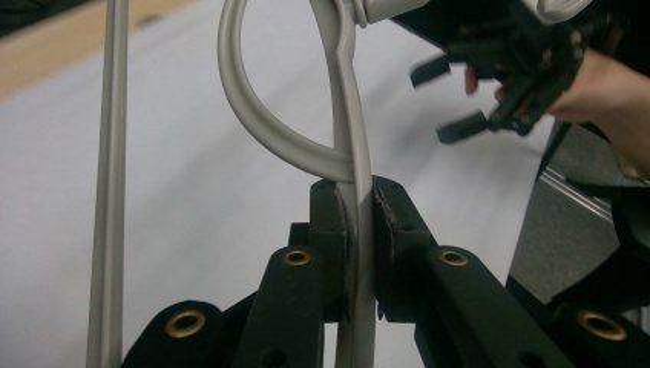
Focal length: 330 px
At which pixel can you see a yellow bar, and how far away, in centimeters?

I can't answer that: there isn't a yellow bar in the photo.

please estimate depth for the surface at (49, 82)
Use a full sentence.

The image puts the surface at (49, 82) at a depth of 34.1 cm.

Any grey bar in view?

yes

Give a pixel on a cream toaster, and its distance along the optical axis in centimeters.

The camera can't see the cream toaster from here.

